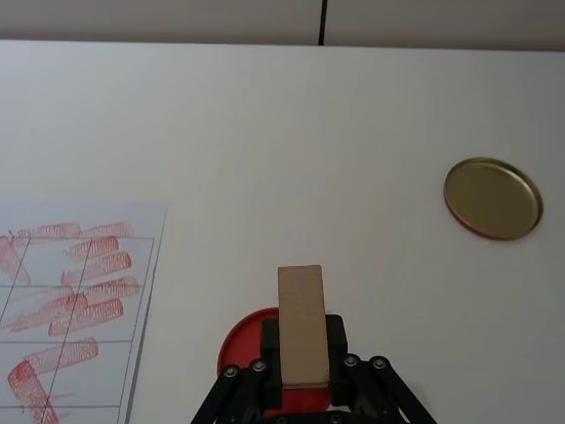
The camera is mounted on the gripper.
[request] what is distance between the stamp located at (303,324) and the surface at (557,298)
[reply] They're about 18.4cm apart.
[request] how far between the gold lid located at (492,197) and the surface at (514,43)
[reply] They're about 18.9cm apart.
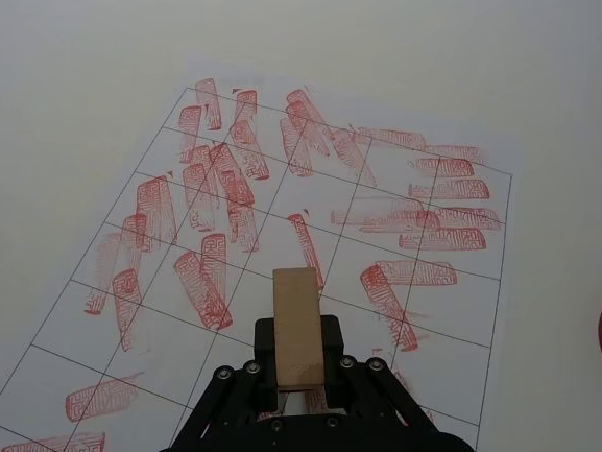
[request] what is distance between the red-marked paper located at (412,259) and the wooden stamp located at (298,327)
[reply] They're about 7.3cm apart.
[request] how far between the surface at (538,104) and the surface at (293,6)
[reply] They're about 16.4cm apart.
